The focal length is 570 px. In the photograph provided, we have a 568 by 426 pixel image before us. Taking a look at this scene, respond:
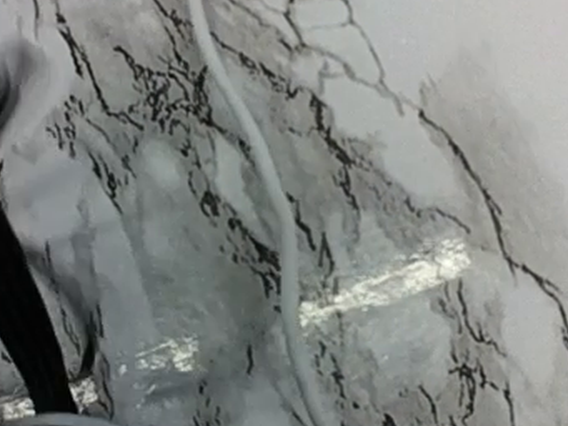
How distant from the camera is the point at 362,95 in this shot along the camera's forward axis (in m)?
0.114

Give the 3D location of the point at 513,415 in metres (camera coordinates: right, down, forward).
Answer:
(0.046, 0.039, 0.103)

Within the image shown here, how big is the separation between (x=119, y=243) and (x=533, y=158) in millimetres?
86

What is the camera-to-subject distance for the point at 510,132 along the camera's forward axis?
0.115 metres

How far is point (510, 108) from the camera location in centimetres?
11.6

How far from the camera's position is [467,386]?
104 mm

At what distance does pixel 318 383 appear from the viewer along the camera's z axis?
0.335ft

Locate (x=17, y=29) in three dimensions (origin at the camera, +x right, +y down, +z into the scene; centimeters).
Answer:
(-5.7, -4.1, 11.2)

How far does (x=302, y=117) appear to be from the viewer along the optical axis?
4.40 inches

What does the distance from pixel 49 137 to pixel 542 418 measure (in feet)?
0.376

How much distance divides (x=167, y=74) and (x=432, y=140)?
5.5 centimetres

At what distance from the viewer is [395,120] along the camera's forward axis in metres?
0.113

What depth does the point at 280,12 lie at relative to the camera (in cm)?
11.6

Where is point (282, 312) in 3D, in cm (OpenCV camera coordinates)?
(0.0, 1.8, 10.4)

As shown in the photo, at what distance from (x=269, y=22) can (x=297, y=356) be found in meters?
0.067

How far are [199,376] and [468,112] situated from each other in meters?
0.075

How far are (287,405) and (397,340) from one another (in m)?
0.024

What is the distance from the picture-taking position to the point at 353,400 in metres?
0.102
